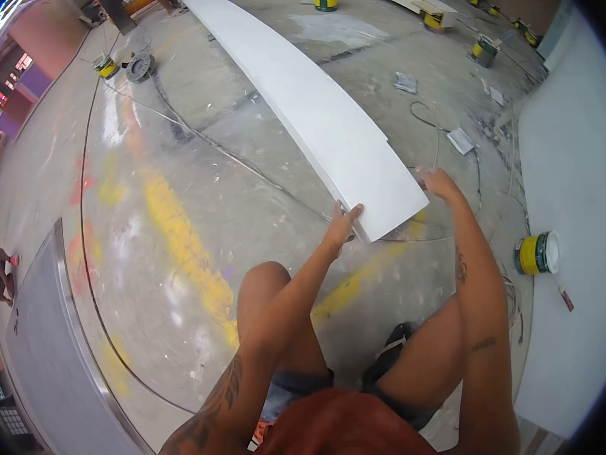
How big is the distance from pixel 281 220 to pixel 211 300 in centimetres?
36.9

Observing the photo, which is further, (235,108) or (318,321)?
(235,108)

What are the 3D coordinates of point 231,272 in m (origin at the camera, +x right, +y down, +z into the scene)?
(-0.238, 0.153, 0.743)

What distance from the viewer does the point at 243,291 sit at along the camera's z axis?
475 millimetres

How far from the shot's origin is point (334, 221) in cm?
53.3

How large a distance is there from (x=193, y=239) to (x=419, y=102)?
3.696 ft

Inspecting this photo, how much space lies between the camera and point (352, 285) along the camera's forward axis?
28.23 inches

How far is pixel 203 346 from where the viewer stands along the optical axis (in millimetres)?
699

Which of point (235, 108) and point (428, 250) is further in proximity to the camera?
point (235, 108)

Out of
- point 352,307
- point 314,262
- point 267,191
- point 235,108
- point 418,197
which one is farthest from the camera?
point 235,108

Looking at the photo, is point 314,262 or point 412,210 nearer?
point 314,262

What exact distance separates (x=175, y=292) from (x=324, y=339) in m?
0.56

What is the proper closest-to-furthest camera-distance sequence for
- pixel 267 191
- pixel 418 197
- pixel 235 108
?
1. pixel 418 197
2. pixel 267 191
3. pixel 235 108

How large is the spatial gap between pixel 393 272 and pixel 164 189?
0.92 meters

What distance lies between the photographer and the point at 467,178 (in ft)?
2.49

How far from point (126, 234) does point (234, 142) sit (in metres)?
0.62

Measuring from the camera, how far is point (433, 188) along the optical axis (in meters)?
0.46

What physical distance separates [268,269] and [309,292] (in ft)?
0.34

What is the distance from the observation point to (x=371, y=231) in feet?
1.74

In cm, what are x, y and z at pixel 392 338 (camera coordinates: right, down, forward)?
(28.9, 35.5, 64.1)

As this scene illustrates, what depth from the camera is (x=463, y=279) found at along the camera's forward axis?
308 mm

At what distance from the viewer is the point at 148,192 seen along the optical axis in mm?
832

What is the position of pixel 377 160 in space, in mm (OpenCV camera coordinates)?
(188, -164, 545)
